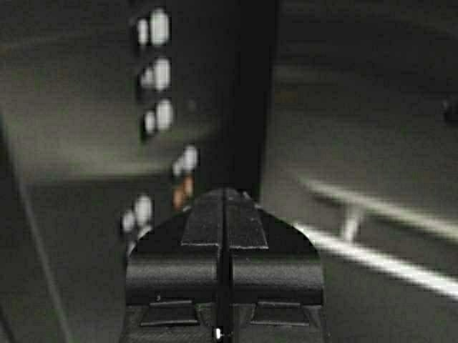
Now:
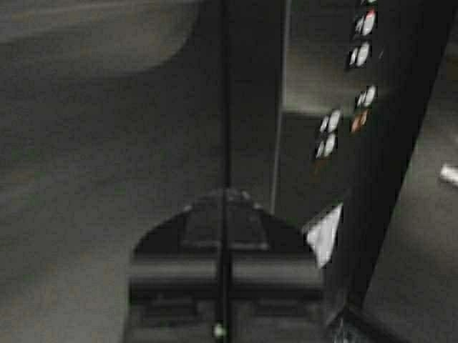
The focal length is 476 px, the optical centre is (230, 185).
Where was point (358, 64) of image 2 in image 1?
[160, 129]
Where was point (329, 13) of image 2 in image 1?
[87, 73]
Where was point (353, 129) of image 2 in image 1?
[177, 204]
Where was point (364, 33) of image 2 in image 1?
[159, 88]
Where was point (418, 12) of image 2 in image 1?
[231, 48]
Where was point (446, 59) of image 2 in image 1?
[274, 100]
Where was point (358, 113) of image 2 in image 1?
[178, 185]
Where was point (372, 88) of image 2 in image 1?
[191, 151]
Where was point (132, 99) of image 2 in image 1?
out of view
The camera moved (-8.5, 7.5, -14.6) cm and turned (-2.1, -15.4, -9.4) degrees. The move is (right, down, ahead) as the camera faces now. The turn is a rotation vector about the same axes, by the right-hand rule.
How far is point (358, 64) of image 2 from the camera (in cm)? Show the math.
In image 1: (160, 129)
Lens distortion: small
Without the rotation = (160, 129) rotated by (2.1, 15.4, 9.4) degrees = (300, 111)
Parallax in x = 300 − 358 = -58 px
Pixels from centre = 300 − 230 = 70 px
Depth = (focal length × move right − pixels from centre × move ahead) / parallax = (476 × (-8.5) − 70 × (-14.6)) / (-58) = (-4046 − (-1022)) / (-58) = -3024 / (-58) = 52.1 cm
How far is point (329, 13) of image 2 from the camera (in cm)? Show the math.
In image 1: (87, 73)
Lens distortion: small
Without the rotation = (87, 73) rotated by (2.1, 15.4, 9.4) degrees = (239, 48)
Parallax in x = 239 − 329 = -90 px
Pixels from centre = 239 − 230 = 9 px
Depth = (focal length × move right − pixels from centre × move ahead) / parallax = (476 × (-8.5) − 9 × (-14.6)) / (-90) = (-4046 − (-131.4)) / (-90) = -3914.6 / (-90) = 43.5 cm
